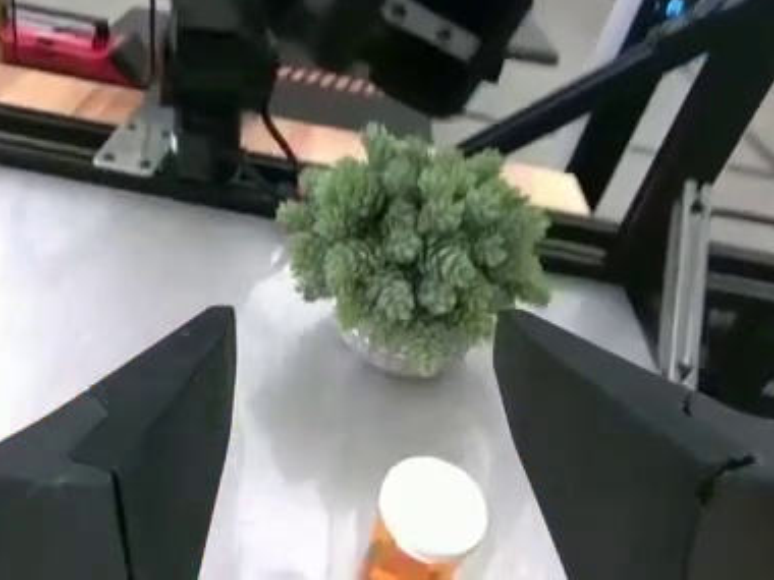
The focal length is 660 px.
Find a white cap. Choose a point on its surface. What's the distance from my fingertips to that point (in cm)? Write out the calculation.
Where the fingertips would meet: pixel (370, 335), depth ≈ 11.0 cm
White cap: pixel (432, 499), depth ≈ 27.8 cm
Forward = object depth - fingertip depth = 27.8 - 11.0 = 16.8 cm
Right of the fingertips ≈ 4.2 cm
Down from the fingertips ≈ 9.9 cm
Total distance = sqrt(forward^2 + right^2 + down^2) = sqrt(16.8^2 + 4.2^2 + 9.9^2) = 19.9 cm
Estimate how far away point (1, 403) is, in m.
0.356
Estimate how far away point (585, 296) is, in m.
0.515
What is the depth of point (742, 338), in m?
0.542
